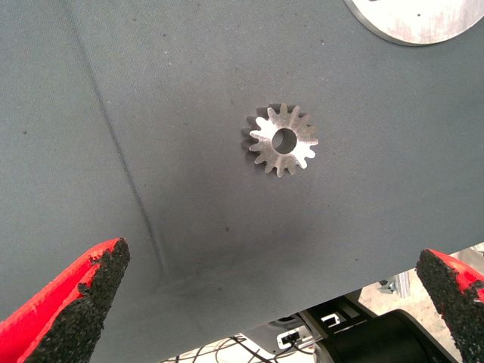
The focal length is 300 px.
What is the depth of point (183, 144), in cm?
17.3
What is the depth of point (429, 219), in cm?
22.5
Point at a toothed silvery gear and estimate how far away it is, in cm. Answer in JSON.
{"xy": [284, 155], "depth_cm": 16.5}
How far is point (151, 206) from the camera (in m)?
0.177
